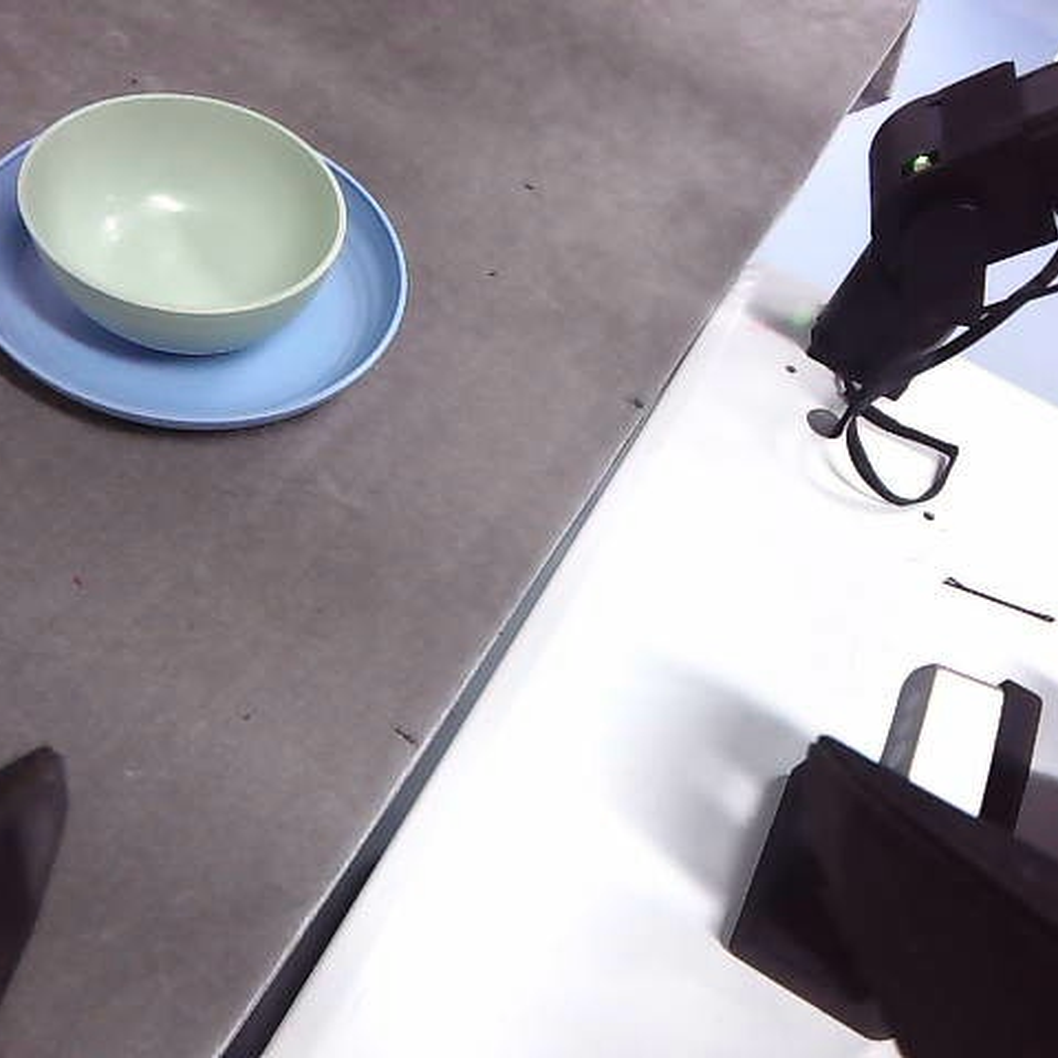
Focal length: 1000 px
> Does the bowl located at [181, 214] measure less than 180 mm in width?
yes
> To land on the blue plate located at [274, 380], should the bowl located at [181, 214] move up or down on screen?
down
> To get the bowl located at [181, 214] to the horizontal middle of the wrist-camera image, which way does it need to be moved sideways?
right
